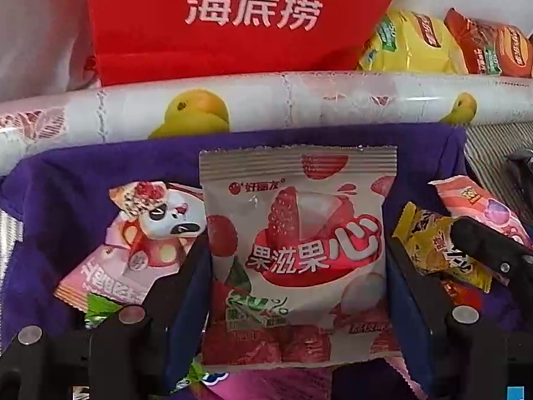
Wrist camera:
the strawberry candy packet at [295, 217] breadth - 5 centimetres
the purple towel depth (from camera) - 18 centimetres
